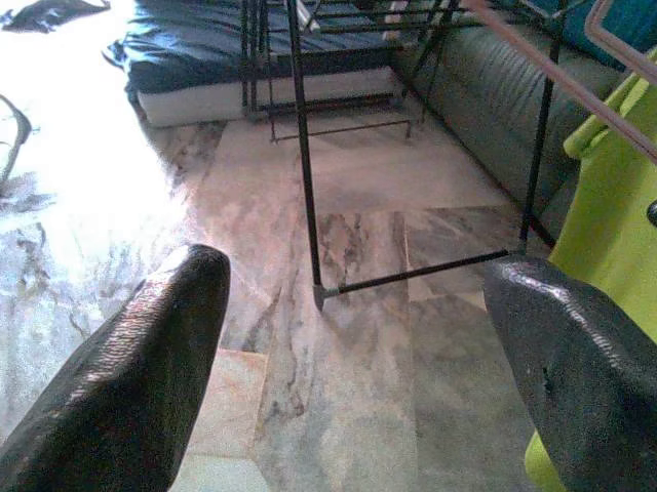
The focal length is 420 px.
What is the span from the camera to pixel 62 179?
1151 millimetres

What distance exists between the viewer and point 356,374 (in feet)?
2.772

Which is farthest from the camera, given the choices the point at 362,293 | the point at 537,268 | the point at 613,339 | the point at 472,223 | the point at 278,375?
the point at 472,223

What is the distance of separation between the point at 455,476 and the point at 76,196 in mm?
1120

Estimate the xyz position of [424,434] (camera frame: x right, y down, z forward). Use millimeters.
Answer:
(172, 354, 778)

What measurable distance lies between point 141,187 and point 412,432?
93.5 centimetres

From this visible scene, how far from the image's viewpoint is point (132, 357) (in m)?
0.060

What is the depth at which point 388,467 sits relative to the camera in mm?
734

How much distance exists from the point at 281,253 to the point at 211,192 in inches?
11.81

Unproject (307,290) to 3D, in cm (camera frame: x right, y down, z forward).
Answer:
(-5.9, 10.5, 97.1)

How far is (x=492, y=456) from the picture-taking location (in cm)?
76.0

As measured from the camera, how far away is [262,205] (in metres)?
1.148

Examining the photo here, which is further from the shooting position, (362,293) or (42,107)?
(42,107)

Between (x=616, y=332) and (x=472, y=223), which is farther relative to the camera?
(x=472, y=223)

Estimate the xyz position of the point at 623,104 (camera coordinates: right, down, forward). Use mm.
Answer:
(369, -180, 527)

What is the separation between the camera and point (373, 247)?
1.075 metres

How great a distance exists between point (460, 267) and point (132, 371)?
3.461ft

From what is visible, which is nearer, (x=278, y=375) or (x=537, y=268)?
(x=537, y=268)

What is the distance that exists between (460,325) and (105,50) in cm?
164.9

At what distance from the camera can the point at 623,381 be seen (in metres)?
0.058

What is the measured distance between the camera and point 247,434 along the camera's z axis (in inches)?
29.75

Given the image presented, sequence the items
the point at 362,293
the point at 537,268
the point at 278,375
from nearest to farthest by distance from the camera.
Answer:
the point at 537,268, the point at 278,375, the point at 362,293

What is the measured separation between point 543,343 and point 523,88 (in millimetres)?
1100
